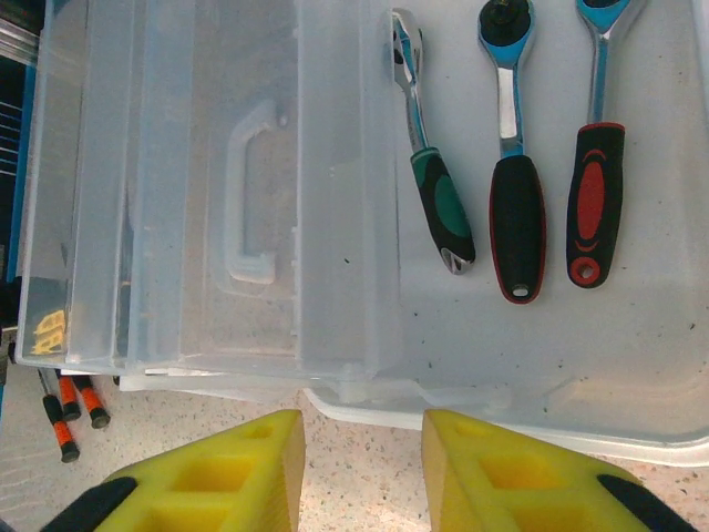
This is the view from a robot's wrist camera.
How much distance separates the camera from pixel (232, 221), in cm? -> Approx. 34 centimetres
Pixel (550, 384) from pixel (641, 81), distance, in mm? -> Approx. 137 millimetres
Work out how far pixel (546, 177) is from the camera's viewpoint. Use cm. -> Approx. 20 centimetres
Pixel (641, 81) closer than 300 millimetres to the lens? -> Yep
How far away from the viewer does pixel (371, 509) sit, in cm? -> Approx. 24 centimetres
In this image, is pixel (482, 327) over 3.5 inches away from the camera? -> Yep
